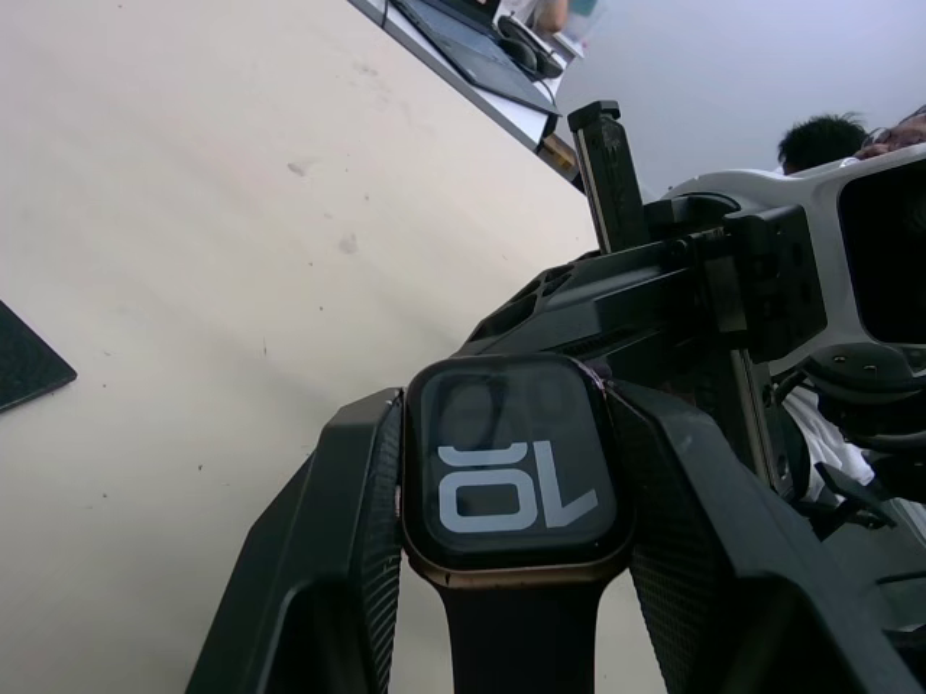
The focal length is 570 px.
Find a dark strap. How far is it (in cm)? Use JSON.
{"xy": [518, 642], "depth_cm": 8.3}
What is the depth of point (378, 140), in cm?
40.8
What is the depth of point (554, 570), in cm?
7.8
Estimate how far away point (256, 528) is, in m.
0.066
